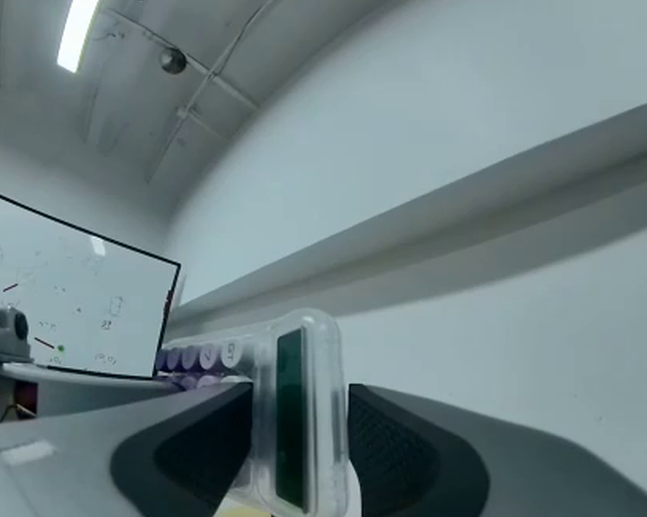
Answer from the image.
From the surface at (354, 357), how far is the surface at (476, 195) (cm)? Roughly is fine. Say it as you would aloud.
forty-six centimetres
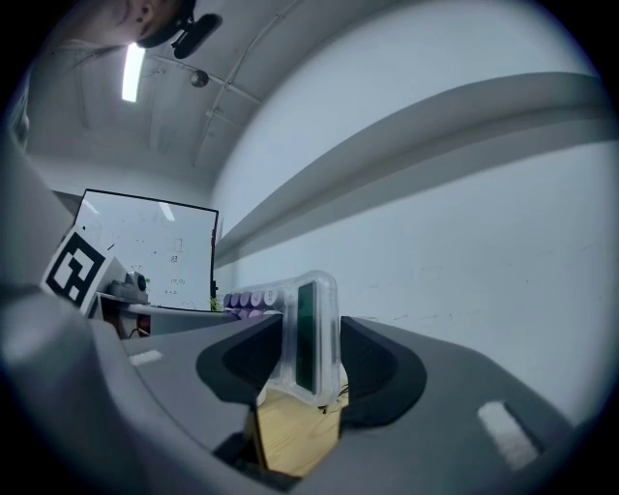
From the surface at (295, 137), how far is the surface at (286, 158) (cm)? Roughly is fine. Say it as you would aloud.
ten centimetres
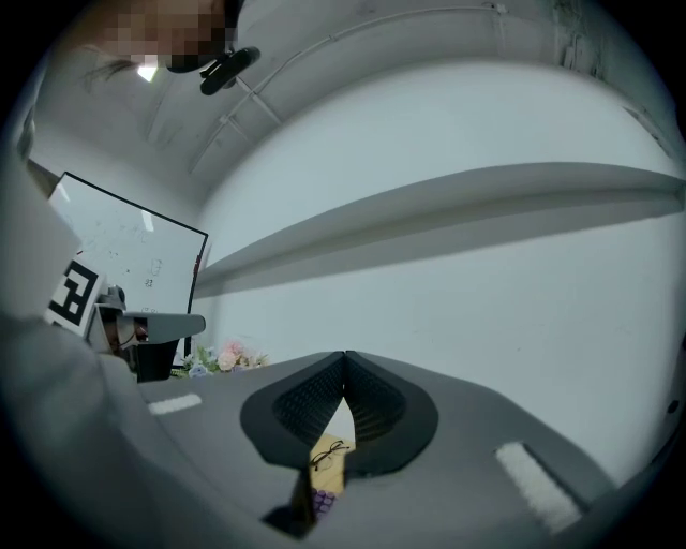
From the surface at (236, 144), how far is the surface at (432, 189) (cm)? Roughly is fine. Say it as you would aloud.
two hundred twenty-five centimetres
